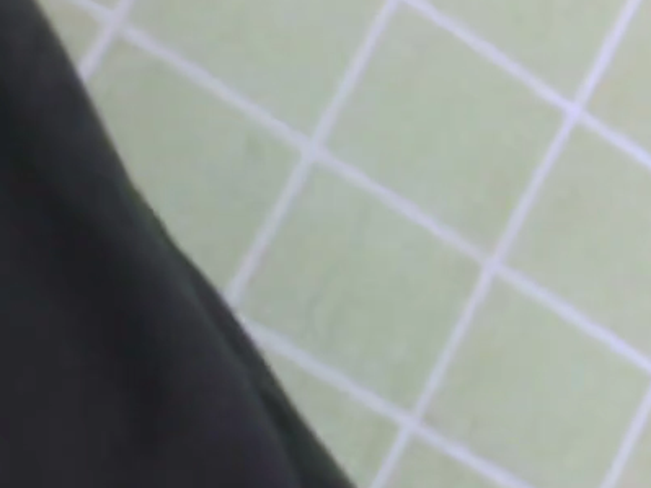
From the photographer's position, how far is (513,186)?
341 mm

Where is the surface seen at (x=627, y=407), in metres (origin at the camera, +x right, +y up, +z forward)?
(0.070, -0.038, 0.341)

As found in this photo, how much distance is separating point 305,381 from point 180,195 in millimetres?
48

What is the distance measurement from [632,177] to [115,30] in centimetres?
12.4

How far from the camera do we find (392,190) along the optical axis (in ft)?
1.090

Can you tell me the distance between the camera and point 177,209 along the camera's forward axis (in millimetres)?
317

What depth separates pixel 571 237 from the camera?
343mm

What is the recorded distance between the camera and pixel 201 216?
31.9cm

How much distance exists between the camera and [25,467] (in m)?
0.292

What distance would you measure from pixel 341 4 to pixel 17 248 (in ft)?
0.314

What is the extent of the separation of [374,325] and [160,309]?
0.054m

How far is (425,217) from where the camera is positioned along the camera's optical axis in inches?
13.13

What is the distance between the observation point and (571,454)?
335mm

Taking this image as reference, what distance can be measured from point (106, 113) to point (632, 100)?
0.124m

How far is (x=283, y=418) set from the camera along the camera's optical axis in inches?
12.29

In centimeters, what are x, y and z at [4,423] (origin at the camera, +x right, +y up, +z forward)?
(-6.3, -3.5, 28.6)

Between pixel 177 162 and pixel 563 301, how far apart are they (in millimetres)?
94

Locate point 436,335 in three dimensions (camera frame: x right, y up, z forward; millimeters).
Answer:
(25, -20, 330)
